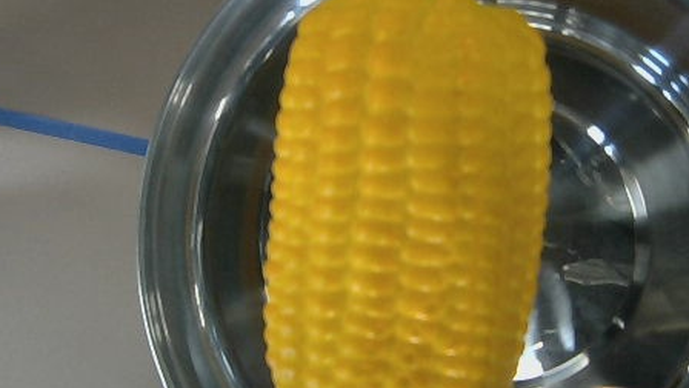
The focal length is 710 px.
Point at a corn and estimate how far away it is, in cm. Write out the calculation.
Location: (409, 170)
Edges: (267, 259), (535, 281)
Size in pixels = √((535 - 267)² + (281 - 259)²) = 269 px
Physical size ≈ 4.8 cm
Depth = focal length · physical size / size in pixels = 710 · 4.8 / 269 = 12.7 cm
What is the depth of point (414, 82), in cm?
11.8
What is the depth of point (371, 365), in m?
0.121
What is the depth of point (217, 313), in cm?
27.3
